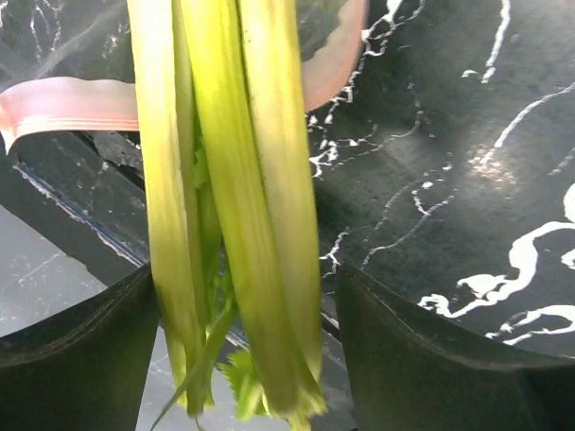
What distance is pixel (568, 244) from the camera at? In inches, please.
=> 8.5 in
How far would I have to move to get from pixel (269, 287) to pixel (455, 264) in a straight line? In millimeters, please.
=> 161 mm
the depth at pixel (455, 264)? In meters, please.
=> 0.242 m
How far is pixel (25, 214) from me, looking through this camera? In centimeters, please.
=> 34.2 cm
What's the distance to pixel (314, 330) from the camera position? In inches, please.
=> 4.9 in
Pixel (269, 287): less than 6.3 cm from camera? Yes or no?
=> no
